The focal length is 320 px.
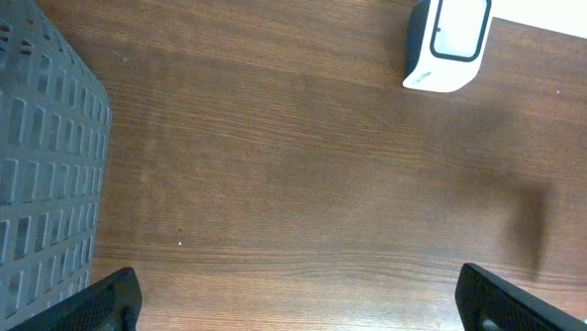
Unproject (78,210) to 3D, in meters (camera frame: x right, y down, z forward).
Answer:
(-0.205, 0.043, 0.309)

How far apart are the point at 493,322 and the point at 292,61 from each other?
419 millimetres

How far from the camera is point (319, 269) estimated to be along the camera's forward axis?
43.6 centimetres

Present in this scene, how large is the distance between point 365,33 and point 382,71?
0.201 feet

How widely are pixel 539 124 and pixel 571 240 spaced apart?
196 millimetres

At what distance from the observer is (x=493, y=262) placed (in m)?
0.48

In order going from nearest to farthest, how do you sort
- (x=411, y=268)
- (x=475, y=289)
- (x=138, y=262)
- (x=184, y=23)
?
1. (x=475, y=289)
2. (x=138, y=262)
3. (x=184, y=23)
4. (x=411, y=268)

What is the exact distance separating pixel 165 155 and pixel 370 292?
334 mm

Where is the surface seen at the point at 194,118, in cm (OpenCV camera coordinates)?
(-12.9, -6.1, 42.4)

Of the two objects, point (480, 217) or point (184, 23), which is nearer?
point (184, 23)

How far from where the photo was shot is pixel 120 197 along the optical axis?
0.40 m

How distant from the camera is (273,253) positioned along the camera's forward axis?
16.86 inches

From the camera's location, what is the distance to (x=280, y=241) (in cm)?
43.1

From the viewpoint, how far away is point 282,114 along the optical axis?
442 mm

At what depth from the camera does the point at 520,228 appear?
1.605 feet

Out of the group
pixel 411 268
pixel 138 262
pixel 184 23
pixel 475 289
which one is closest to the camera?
pixel 475 289

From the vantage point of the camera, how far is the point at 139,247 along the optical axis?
1.322 feet

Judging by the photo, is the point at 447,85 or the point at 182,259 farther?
the point at 447,85

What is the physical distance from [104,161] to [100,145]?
1.43 inches

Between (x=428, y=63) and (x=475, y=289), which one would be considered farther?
(x=428, y=63)

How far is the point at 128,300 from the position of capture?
90 mm

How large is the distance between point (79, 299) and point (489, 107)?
22.22 inches

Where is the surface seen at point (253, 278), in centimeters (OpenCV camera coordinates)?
(-5.2, 14.9, 42.2)
